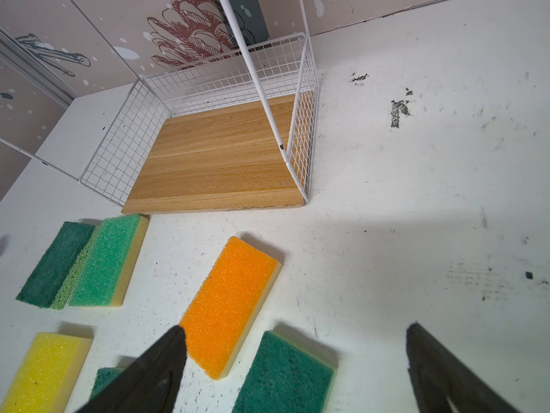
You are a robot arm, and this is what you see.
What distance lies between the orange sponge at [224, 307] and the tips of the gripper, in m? 0.173
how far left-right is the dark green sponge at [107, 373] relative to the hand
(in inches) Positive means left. +7.8
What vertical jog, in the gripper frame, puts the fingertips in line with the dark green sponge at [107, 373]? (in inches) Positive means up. -6.8
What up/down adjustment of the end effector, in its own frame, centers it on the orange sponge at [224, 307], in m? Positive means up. -0.113
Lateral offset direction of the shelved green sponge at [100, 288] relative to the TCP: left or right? left
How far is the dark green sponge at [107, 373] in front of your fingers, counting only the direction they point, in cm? 8.3
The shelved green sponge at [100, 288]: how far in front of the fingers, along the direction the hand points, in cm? 16.0
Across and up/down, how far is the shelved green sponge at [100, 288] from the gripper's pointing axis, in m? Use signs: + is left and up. [+0.247, -0.138]
